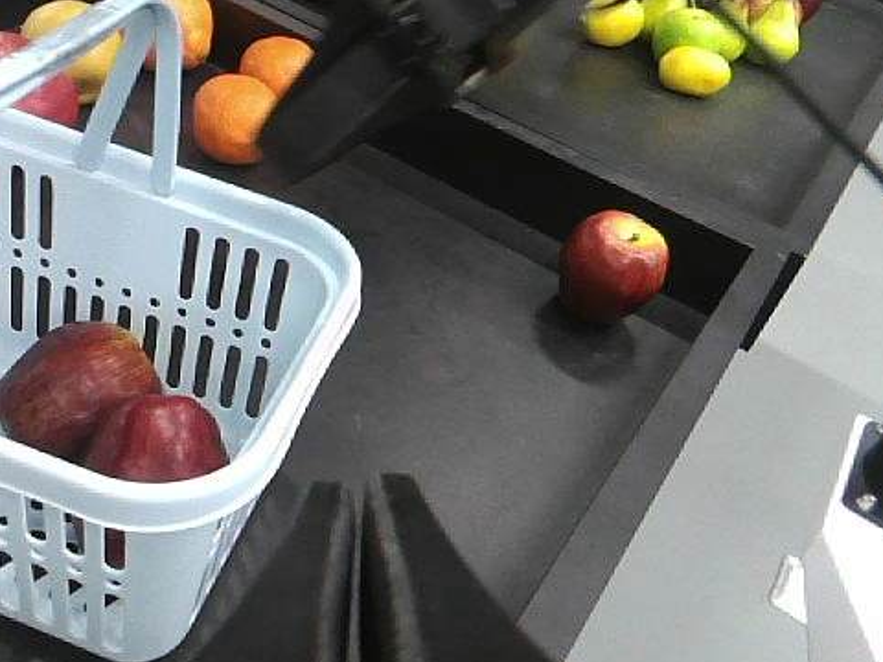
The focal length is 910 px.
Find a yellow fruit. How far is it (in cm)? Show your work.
Position in the image: (694, 70)
Edges: (658, 64), (731, 78)
Span in the image = √((731 − 658)² + (78 − 64)²) = 74 px
Physical span ≈ 8.0 cm
Distance = focal length × physical span / span in the image = 910 × 8.0 / 74 = 98.4 cm
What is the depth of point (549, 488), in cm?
55.1
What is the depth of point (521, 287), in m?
0.71
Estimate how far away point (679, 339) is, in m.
0.69
